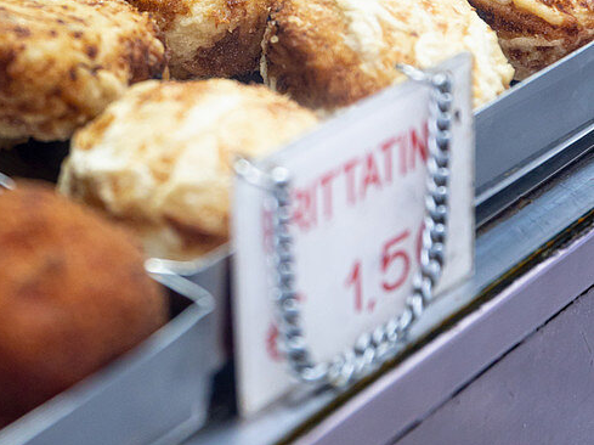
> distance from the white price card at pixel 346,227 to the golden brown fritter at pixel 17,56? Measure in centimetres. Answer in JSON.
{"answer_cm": 10.5}
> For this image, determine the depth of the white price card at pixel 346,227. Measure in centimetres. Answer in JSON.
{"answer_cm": 52.1}
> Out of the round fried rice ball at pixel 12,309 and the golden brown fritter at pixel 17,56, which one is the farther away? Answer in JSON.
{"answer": "golden brown fritter"}
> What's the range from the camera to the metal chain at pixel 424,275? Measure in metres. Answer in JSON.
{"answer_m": 0.549}
